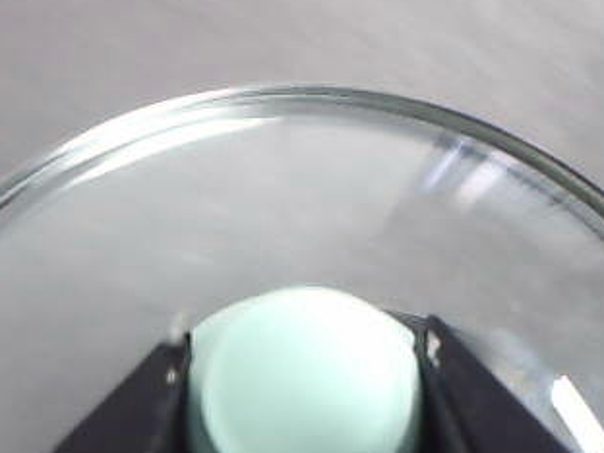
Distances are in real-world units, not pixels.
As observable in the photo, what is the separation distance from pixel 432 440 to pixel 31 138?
0.457 m

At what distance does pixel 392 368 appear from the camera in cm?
11.0

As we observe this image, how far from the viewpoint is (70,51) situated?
569mm

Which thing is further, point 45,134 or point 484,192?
point 45,134

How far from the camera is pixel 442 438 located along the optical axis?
0.101m

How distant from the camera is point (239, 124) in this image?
0.587 feet

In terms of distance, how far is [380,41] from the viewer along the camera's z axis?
0.583 m

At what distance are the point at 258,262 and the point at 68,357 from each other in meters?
0.042

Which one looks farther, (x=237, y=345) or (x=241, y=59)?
(x=241, y=59)

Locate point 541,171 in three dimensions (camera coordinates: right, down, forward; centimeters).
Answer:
(4.8, -1.1, 17.5)

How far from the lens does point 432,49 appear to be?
580mm

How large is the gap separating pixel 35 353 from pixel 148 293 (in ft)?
0.073

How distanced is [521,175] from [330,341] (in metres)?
0.080

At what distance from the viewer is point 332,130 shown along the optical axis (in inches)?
7.13

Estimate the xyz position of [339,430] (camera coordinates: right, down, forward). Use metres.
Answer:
(0.004, 0.024, 0.106)

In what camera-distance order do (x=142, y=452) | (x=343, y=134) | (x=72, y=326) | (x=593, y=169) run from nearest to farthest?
(x=142, y=452), (x=72, y=326), (x=343, y=134), (x=593, y=169)

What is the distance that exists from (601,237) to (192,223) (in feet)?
0.258

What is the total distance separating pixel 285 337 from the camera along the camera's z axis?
0.367ft

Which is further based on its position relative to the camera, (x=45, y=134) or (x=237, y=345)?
(x=45, y=134)

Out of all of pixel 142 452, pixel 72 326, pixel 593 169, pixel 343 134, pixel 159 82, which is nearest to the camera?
pixel 142 452

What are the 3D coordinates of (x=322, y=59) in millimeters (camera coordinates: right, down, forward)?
(13, -110, 570)

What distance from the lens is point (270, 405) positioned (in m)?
0.107
